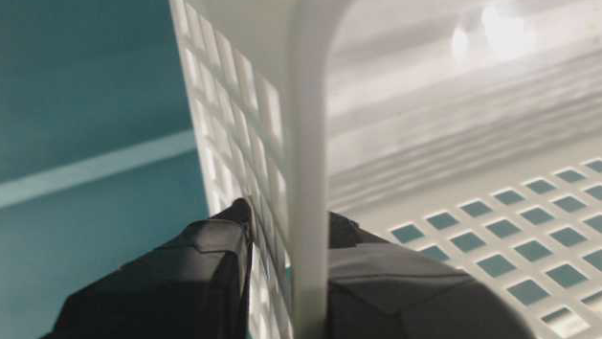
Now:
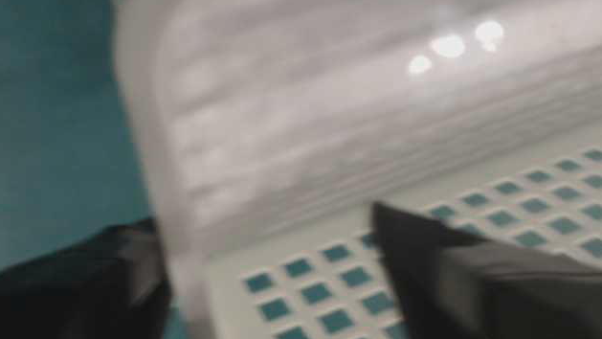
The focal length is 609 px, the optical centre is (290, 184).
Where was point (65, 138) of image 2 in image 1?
[31, 48]
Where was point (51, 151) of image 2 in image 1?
[22, 57]
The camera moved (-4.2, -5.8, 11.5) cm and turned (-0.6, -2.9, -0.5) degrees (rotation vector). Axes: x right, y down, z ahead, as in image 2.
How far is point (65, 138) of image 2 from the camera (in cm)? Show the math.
In image 1: (31, 48)
Lens distortion: small
With the camera's turn undone = (31, 48) rotated by (0.6, 2.9, 0.5) degrees = (67, 42)
Parallax in y = 42 − 138 = -96 px
Pixels from centre = 42 − 184 = -142 px
Depth = (focal length × move down − pixels from centre × move ahead) / parallax = (609 × (-5.8) − (-142) × 11.5) / (-96) = (-3532.2 − (-1633)) / (-96) = -1899.2 / (-96) = 19.8 cm
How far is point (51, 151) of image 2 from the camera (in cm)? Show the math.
In image 1: (22, 57)
Lens distortion: small
With the camera's turn undone = (22, 57) rotated by (0.6, 2.9, 0.5) degrees = (59, 51)
Parallax in y = 51 − 151 = -100 px
Pixels from centre = 51 − 184 = -133 px
Depth = (focal length × move down − pixels from centre × move ahead) / parallax = (609 × (-5.8) − (-133) × 11.5) / (-100) = (-3532.2 − (-1529.5)) / (-100) = -2002.7 / (-100) = 20.0 cm
